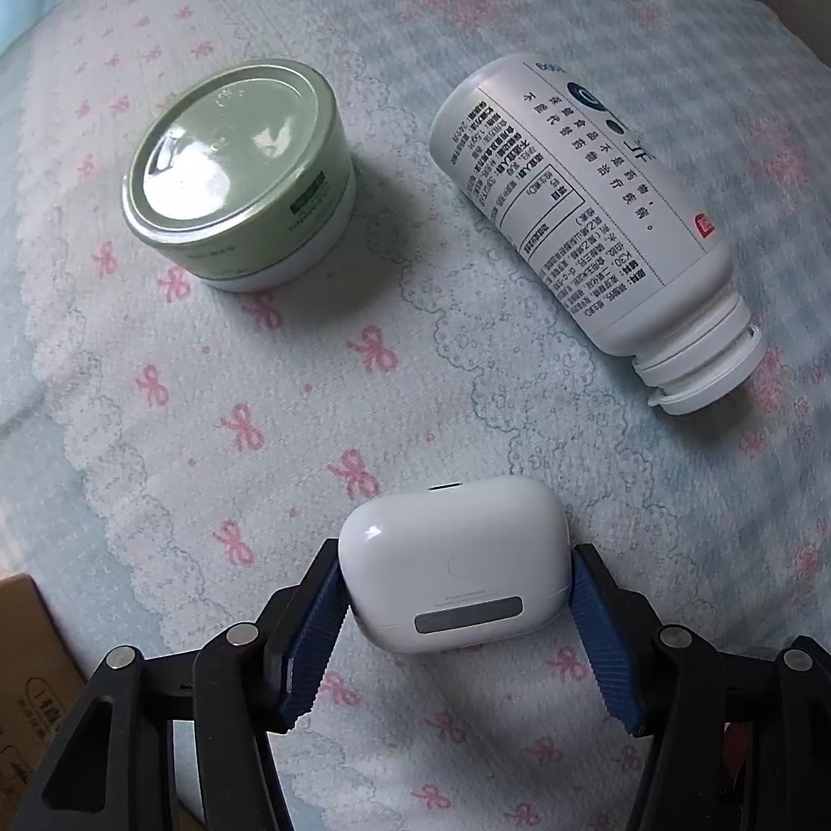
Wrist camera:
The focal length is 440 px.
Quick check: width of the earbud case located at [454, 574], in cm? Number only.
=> 5.6
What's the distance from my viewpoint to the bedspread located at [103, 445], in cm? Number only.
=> 12.2
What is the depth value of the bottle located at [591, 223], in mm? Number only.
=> 90
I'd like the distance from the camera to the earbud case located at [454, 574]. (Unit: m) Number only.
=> 0.098
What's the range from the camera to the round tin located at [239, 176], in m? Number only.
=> 0.088
